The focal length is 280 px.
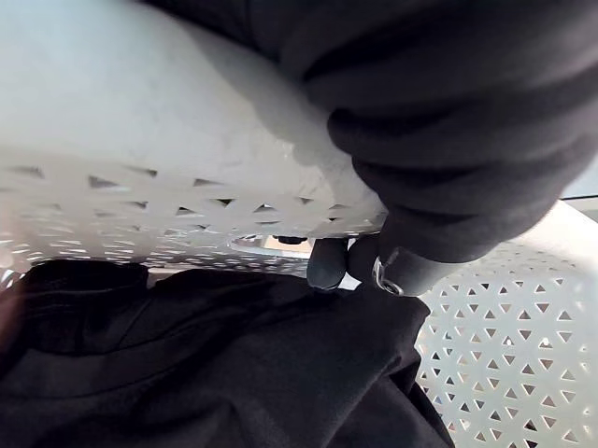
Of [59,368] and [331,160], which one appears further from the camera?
[59,368]

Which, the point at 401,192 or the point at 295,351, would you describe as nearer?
the point at 401,192

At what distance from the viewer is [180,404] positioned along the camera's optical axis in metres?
0.125

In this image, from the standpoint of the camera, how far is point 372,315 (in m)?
0.147

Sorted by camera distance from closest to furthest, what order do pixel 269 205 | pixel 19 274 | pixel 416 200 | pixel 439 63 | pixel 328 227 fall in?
pixel 439 63 < pixel 416 200 < pixel 269 205 < pixel 328 227 < pixel 19 274

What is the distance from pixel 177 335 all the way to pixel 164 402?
0.030 metres

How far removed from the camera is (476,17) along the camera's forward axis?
0.034 metres

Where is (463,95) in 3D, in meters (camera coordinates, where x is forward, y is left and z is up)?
(0.045, -0.025, 0.022)

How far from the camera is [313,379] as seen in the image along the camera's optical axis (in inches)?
5.05

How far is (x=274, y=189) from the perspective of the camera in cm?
7.4

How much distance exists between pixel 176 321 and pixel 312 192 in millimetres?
119

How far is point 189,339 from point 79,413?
0.053m

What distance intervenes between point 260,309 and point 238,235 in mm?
55

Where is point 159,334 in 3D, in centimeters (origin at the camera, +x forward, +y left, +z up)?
(14.7, 7.6, -5.2)

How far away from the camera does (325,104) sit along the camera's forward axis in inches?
2.24

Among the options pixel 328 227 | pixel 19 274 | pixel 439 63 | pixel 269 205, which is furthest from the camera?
pixel 19 274

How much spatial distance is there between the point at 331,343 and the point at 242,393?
4.6 centimetres

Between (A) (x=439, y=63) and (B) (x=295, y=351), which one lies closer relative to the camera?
(A) (x=439, y=63)

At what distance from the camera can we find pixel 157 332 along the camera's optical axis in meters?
0.148

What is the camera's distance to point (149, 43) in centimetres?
4.6

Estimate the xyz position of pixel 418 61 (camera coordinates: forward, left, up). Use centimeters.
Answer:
(4.2, -1.6, 2.6)

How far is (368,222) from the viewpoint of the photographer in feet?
0.363

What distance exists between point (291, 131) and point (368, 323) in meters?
0.112
